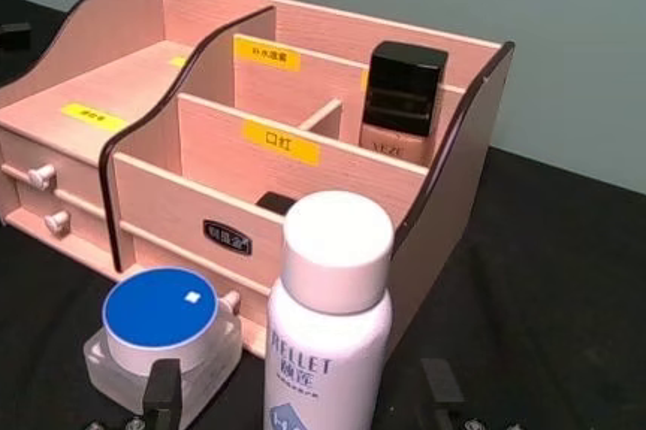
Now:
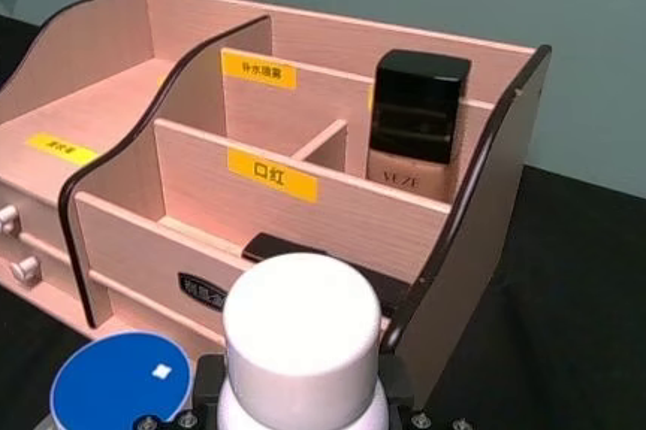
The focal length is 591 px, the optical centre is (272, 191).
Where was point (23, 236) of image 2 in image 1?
[57, 192]
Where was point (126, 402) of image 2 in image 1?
[166, 318]
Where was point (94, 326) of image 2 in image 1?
[120, 270]
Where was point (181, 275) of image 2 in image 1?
[206, 222]
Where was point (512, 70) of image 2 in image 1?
[481, 61]
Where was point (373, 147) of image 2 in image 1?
[365, 121]
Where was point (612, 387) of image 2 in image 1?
[553, 325]
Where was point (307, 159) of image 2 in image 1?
[310, 130]
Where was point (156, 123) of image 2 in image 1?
[179, 96]
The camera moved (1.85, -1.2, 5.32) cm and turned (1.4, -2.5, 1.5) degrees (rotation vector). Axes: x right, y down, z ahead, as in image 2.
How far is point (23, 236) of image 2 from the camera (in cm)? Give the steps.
Match in image 1: (57, 192)
Lens distortion: small
Without the rotation = (57, 192) rotated by (-1.4, 2.5, -1.5) degrees = (86, 212)
Shift in x = 86 - 23 = 63 px
Pixels from centre = 86 - 272 = -186 px
Depth = (focal length × move right - pixels from centre × move ahead) / shift = (591 × 1.85 - (-186) × 5.32) / 63 = (1093.35 - (-989.52)) / 63 = 2082.87 / 63 = 33.1 cm
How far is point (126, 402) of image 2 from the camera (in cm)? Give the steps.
Match in image 1: (166, 318)
Lens distortion: small
Without the rotation = (166, 318) rotated by (-1.4, 2.5, -1.5) degrees = (195, 335)
Shift in x = 195 - 126 = 69 px
Pixels from centre = 195 - 272 = -77 px
Depth = (focal length × move right - pixels from centre × move ahead) / shift = (591 × 1.85 - (-77) × 5.32) / 69 = (1093.35 - (-409.64)) / 69 = 1502.99 / 69 = 21.8 cm
